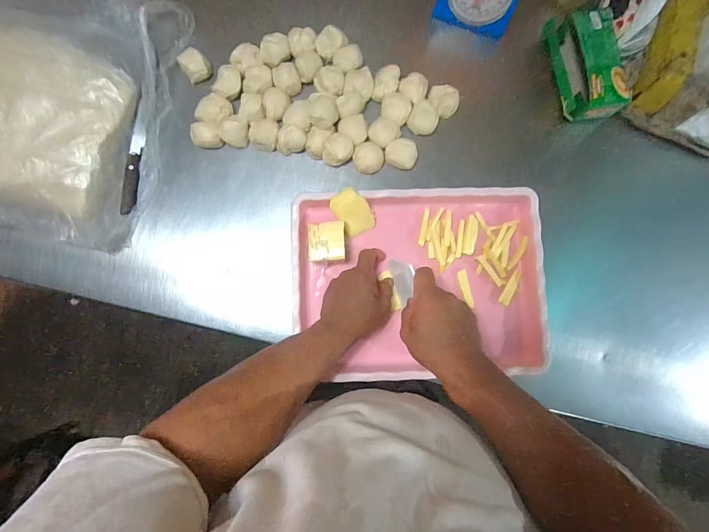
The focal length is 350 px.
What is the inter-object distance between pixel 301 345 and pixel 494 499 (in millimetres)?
227

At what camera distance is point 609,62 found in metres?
0.535

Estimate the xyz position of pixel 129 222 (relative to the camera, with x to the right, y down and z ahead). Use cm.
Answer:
(-34.2, -6.7, 53.9)

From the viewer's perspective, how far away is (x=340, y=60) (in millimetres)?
549

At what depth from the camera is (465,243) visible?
0.541 meters

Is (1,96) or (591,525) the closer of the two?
(591,525)

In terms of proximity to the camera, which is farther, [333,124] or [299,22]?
[299,22]

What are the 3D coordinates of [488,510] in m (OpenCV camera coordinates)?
(0.102, 0.185, 0.267)

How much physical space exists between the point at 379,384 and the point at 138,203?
0.454 meters

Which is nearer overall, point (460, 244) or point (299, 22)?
point (460, 244)

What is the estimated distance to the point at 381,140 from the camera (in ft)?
1.799

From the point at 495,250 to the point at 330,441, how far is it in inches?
15.38

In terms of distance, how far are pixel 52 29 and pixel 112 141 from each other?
189mm

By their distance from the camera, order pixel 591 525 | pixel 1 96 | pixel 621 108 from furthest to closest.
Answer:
pixel 621 108, pixel 1 96, pixel 591 525

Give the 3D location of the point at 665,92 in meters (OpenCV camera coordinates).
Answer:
(0.478, -0.267, 0.542)

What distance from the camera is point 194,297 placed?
544 millimetres

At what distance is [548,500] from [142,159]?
0.670 metres

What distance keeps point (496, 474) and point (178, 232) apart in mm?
515

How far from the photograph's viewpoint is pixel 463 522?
9.68 inches

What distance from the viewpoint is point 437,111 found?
55.0 cm

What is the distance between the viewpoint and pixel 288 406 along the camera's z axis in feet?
1.171

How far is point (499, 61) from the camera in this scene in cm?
59.3

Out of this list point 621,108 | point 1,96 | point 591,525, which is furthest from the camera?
point 621,108
